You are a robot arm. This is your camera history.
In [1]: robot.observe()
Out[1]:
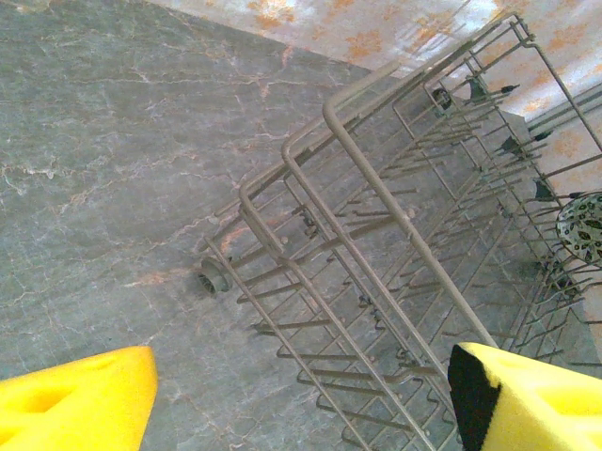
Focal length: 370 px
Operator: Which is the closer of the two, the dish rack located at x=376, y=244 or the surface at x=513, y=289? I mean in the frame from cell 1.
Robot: The dish rack located at x=376, y=244.
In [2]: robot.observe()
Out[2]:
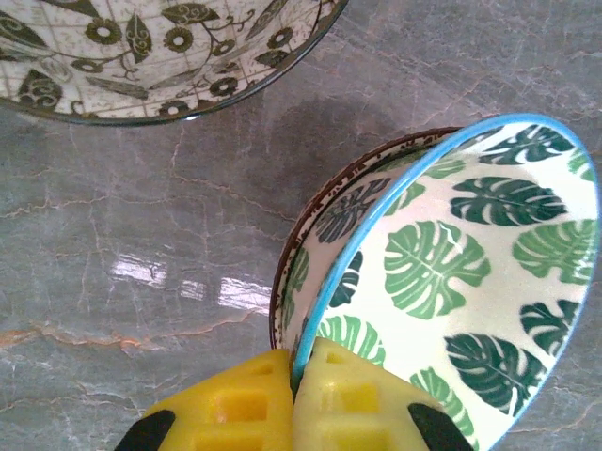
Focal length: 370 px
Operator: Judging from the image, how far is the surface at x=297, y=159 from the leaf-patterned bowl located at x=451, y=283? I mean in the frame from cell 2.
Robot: Roughly 0.085 metres.
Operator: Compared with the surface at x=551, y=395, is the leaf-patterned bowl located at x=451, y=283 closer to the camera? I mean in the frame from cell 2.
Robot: Yes.
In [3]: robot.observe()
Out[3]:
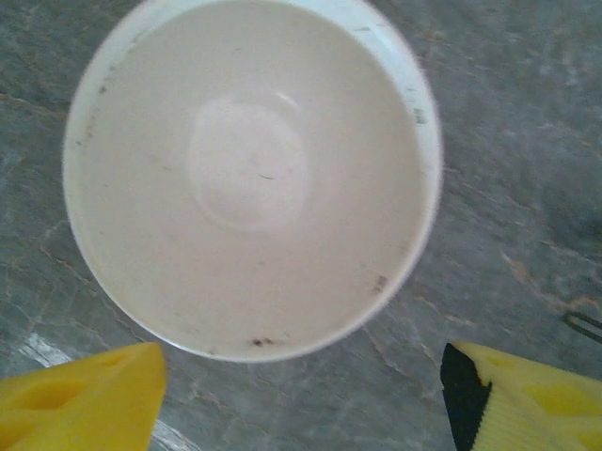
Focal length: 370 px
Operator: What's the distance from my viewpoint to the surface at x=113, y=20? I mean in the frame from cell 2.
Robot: Roughly 0.106 metres.
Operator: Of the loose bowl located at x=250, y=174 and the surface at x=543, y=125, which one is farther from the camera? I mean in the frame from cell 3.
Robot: The surface at x=543, y=125.
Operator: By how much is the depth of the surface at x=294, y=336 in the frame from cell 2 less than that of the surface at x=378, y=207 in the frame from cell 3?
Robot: 0.058 metres.
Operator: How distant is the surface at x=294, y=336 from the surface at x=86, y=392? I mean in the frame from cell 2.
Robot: Roughly 0.159 metres.
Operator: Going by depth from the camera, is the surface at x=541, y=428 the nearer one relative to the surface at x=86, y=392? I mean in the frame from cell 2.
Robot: No.
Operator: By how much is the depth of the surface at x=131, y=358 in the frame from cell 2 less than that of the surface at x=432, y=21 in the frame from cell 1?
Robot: 0.308 metres.
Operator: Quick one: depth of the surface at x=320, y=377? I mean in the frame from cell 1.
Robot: Roughly 0.376 metres.
